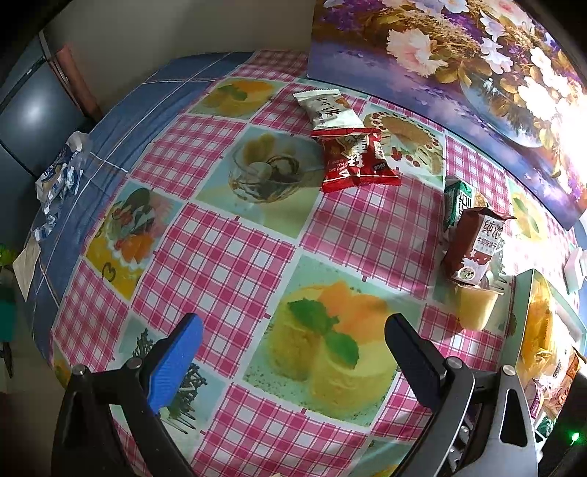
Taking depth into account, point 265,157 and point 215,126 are ten centimetres apart.
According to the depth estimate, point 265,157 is twenty-two centimetres from the camera.
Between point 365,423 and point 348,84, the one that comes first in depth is point 365,423.
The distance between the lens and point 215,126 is twenty-five centimetres.
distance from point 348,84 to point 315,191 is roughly twenty-two centimetres
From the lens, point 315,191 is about twenty-one centimetres away.
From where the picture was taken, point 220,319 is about seventeen centimetres away.
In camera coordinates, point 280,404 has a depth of fifteen centimetres.
